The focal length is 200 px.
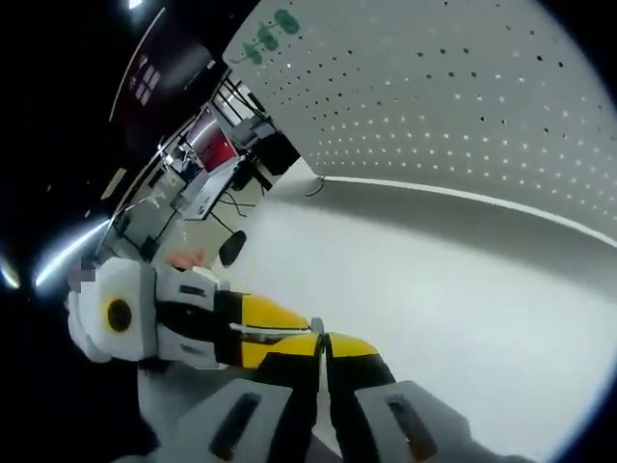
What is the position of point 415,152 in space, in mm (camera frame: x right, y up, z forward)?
(132, 117, 245)

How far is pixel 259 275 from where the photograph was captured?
388 millimetres

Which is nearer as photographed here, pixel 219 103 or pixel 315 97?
pixel 315 97

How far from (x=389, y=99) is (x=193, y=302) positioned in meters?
0.287

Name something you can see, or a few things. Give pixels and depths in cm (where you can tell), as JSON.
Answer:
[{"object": "perforated plate", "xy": [463, 87]}, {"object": "white tabletop", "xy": [434, 289], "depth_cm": 20.2}]

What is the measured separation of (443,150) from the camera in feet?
0.684

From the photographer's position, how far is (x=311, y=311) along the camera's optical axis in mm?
276

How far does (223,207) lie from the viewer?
3480 mm

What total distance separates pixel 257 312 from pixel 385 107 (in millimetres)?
261

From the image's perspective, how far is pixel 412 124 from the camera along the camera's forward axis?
20.9cm

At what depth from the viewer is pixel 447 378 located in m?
0.134

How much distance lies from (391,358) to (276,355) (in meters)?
0.164

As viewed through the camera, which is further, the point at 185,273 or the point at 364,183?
the point at 364,183

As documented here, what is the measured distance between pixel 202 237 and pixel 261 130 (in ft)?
6.993

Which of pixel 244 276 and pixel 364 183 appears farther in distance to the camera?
pixel 244 276

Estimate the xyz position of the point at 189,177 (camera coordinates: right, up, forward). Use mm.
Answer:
(-3098, 1396, 3983)

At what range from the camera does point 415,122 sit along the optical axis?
20.2 centimetres

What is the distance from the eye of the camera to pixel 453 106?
5.87 inches
